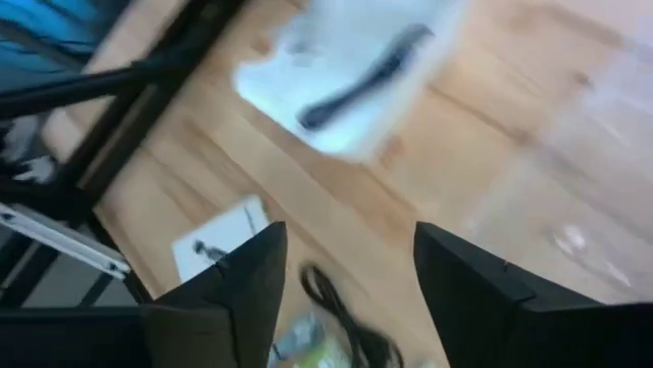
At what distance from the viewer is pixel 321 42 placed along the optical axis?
366mm

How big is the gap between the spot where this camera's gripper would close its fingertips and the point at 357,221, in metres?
0.22

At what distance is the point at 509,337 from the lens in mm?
62

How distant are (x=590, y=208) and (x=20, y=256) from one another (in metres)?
0.67

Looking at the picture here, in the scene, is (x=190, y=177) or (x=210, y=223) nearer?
(x=210, y=223)

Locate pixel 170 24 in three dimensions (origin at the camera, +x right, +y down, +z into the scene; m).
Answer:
(-0.203, -0.212, 0.435)

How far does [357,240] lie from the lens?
0.32 meters

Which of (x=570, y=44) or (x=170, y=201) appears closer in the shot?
(x=570, y=44)

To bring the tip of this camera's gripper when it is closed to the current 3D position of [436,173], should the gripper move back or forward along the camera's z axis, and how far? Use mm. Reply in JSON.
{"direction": "forward", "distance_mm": 197}

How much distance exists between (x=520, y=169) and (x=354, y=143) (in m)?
0.15

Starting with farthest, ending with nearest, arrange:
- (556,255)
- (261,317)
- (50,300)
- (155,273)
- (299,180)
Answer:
(50,300)
(155,273)
(299,180)
(556,255)
(261,317)

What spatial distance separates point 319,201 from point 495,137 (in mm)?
174

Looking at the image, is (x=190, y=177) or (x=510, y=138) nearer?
(x=510, y=138)

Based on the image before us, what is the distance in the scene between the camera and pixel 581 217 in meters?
0.26

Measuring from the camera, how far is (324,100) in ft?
1.17

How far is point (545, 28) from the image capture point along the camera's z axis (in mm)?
297

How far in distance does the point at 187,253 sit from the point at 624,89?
436mm

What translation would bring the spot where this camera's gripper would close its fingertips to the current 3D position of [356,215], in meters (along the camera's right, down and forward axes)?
(0.021, 0.011, 0.216)

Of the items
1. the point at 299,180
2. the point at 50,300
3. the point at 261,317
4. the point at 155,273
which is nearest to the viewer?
the point at 261,317

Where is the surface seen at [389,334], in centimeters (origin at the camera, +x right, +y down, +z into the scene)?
(5.7, 13.3, 29.4)

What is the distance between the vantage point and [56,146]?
0.49 m

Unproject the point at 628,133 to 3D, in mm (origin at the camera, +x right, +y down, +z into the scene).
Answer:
(241, -41, 261)

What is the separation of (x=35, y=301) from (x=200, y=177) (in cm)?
31.2

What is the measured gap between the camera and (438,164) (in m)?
0.31

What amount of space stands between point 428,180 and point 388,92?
98mm

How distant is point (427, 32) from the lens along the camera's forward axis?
332 millimetres

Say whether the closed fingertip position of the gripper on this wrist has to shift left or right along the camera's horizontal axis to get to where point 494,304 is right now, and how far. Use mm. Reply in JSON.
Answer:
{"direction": "right", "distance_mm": 23}
